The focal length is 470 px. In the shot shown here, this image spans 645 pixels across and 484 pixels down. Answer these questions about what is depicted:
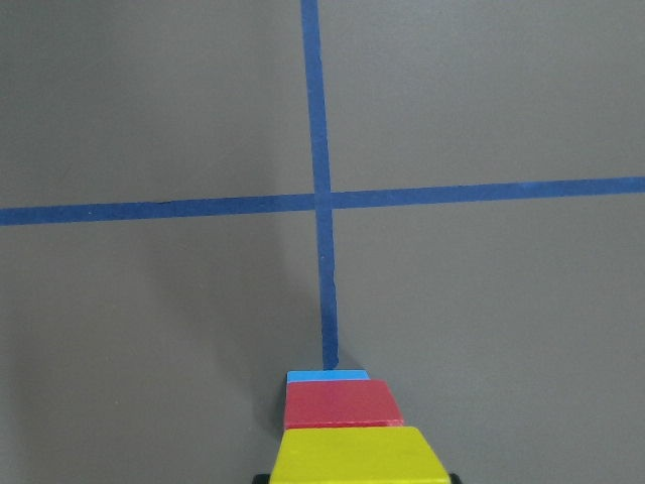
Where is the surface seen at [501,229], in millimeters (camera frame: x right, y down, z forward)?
(110, -9, 289)

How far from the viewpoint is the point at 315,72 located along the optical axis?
276mm

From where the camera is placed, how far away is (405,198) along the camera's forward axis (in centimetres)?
28.4

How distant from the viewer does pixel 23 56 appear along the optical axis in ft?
0.87

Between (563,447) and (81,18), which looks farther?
(563,447)

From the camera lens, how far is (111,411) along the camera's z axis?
282 mm

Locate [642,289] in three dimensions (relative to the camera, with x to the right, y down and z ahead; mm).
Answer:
(203, 29, 296)

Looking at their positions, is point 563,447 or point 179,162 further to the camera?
point 563,447

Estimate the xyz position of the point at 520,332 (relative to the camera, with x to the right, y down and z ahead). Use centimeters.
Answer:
(12.4, 5.5, 29.3)

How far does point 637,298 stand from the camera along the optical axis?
0.971 ft

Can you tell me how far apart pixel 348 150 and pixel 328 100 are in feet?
0.10

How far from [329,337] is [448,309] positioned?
0.08 metres

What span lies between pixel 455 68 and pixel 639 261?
0.17m

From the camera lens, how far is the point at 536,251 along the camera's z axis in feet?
0.95

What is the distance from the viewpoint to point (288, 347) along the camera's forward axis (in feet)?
0.94

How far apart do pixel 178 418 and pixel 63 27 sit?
0.24 m

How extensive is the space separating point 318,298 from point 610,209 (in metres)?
0.19

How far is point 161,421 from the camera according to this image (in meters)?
0.28

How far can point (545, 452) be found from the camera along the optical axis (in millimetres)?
299

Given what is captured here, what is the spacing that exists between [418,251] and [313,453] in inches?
6.12
